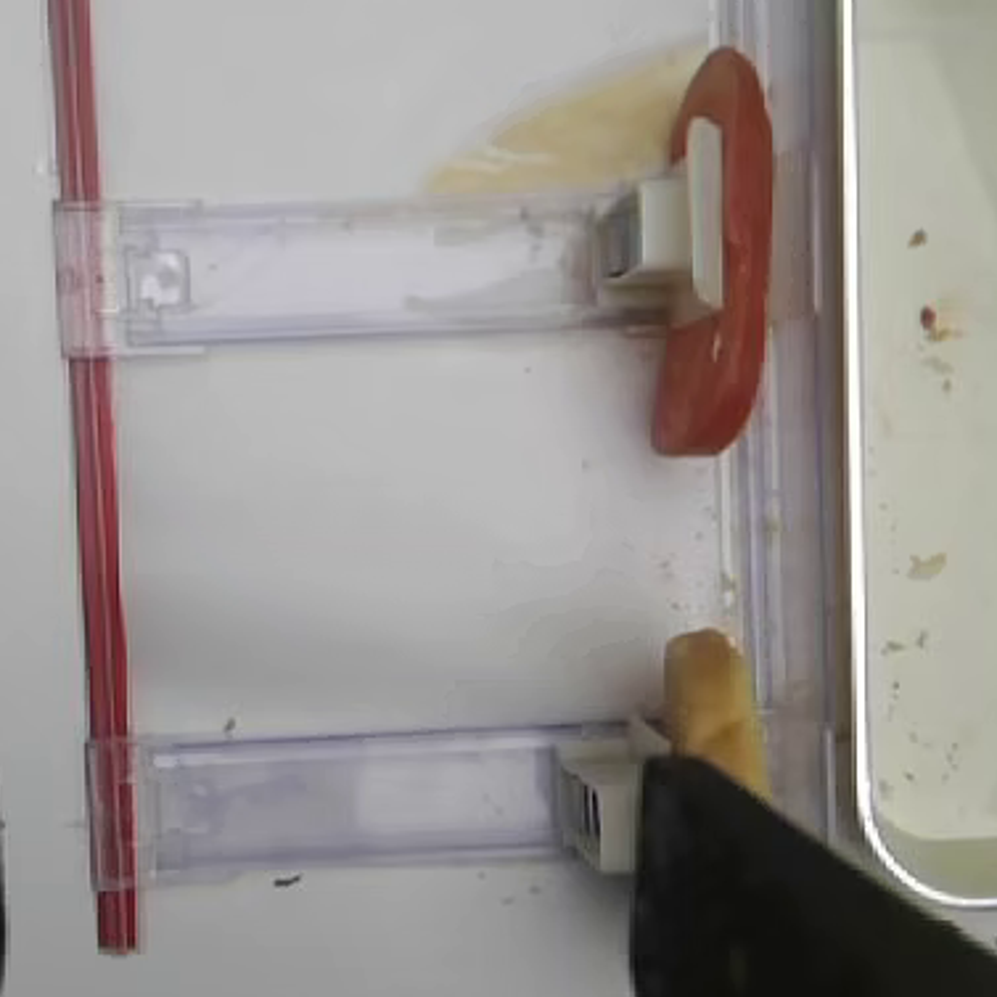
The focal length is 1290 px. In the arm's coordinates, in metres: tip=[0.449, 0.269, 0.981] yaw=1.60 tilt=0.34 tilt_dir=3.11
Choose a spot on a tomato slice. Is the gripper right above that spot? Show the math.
Tomato slice: pixel (715, 353)
Spot straight below the gripper: (290, 637)
Gap right in the image ≈ 0.093 m
Gap up in the image ≈ 0.066 m
Image right, in the arm's axes = (cos(yaw), sin(yaw)) = (cos(1.60), sin(1.60)) = (-0.029, 1.000)
Image up, in the arm's axes = (-sin(yaw), cos(yaw)) = (-1.000, -0.029)
Move = gap right × image right + gap up × image up = 0.093 × (-0.029, 1.000) + 0.066 × (-1.000, -0.029) = (-0.069, 0.091) m
Target = tip + move = (0.449, 0.269) + (-0.069, 0.091) = (0.380, 0.360) m
Distance to move = √((-0.069)² + 0.091²) = 0.114 m
Lined up (within 0.02 m)? 0.114 ≥ 0.02, so no
